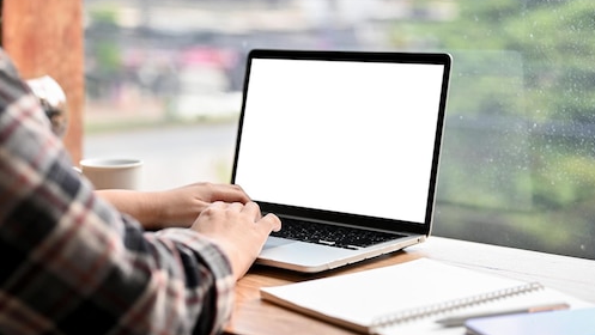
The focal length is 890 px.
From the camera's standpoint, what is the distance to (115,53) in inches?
75.1

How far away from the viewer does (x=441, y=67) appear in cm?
125

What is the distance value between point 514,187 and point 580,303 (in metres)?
0.54

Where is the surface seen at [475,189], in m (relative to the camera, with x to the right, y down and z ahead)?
(0.31, 0.04, 1.54)

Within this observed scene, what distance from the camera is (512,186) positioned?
1494mm

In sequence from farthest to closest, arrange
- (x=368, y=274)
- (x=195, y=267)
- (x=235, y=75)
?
(x=235, y=75)
(x=368, y=274)
(x=195, y=267)

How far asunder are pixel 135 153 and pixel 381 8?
2.15ft

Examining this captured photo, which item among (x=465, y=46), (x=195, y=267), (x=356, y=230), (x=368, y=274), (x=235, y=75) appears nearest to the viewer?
(x=195, y=267)

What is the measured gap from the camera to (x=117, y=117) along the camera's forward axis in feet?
6.37

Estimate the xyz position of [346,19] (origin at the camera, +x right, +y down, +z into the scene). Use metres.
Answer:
(0.09, -0.28, 1.65)

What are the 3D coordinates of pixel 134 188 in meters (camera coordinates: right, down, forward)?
(-0.26, 0.03, 1.43)

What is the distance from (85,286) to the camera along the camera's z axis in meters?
0.70

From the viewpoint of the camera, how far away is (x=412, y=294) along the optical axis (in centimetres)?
97

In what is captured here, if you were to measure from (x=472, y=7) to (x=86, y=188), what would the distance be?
37.5 inches

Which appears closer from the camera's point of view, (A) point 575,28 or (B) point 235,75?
(A) point 575,28

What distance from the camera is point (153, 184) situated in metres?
1.92

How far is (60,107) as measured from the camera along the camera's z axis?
149cm

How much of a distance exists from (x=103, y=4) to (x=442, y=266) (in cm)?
113

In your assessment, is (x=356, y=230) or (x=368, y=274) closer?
(x=368, y=274)

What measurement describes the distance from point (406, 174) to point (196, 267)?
495mm

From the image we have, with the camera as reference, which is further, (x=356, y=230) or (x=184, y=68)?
(x=184, y=68)

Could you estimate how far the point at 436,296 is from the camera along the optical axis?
96cm

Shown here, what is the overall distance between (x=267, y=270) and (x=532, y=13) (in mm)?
657
